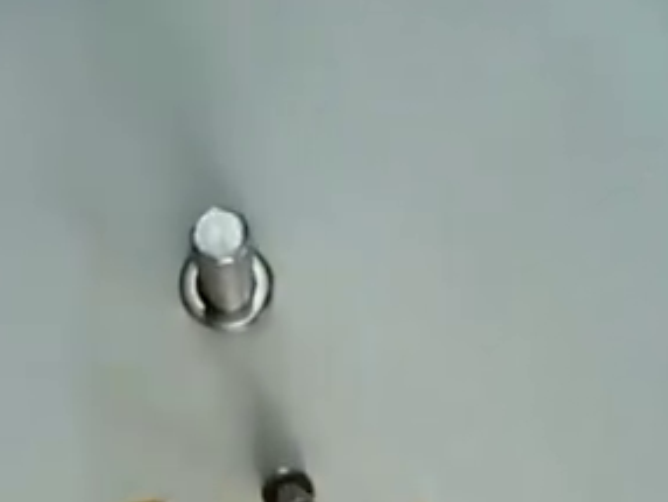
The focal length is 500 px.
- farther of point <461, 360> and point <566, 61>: point <566, 61>
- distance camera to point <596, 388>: 8.3 in
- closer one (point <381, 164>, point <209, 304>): point <209, 304>
